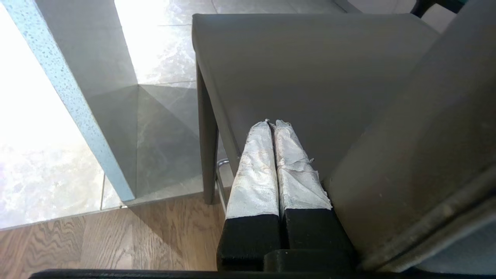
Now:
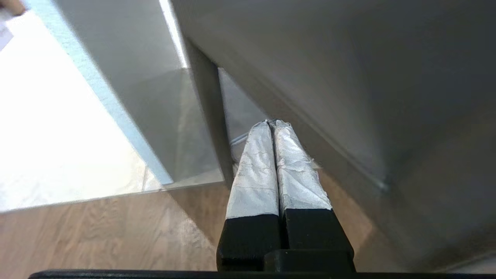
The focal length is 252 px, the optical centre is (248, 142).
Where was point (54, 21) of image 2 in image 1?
[35, 30]
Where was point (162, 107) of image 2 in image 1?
[124, 122]
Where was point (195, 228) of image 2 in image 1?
[161, 243]
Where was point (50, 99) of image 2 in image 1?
out of view
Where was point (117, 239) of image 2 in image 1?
[72, 263]
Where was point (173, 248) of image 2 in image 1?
[138, 266]
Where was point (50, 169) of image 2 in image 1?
out of view
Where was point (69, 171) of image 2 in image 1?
[5, 194]
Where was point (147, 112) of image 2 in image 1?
[112, 126]
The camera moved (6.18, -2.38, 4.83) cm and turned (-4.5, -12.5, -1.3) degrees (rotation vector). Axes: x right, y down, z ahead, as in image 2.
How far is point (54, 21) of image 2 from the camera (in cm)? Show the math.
Match in image 1: (35, 30)
Lens distortion: small
Corrected for the turn = (35, 30) rotated by (4.5, 12.5, 1.3) degrees = (113, 19)
Parallax in x = 113 − 54 = 59 px
Pixels from centre = 113 − 248 = -135 px
Depth = (focal length × move right − pixels from centre × move ahead) / parallax = (252 × 6.18 − (-135) × 4.83) / 59 = (1557.36 − (-652.05)) / 59 = 2209.41 / 59 = 37.4 cm
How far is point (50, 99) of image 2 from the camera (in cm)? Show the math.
Match in image 1: out of view, so can't triangulate
Depth ≈ 110.8 cm
